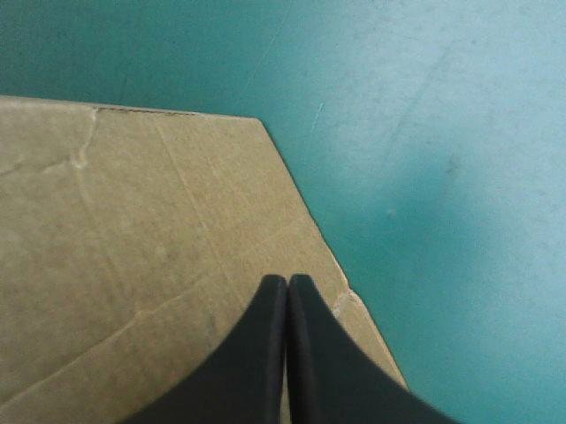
Report fingertip-to-plain teal-green cover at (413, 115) range. Tell me briefly. The fingertips are 13.5 cm from the plain teal-green cover.
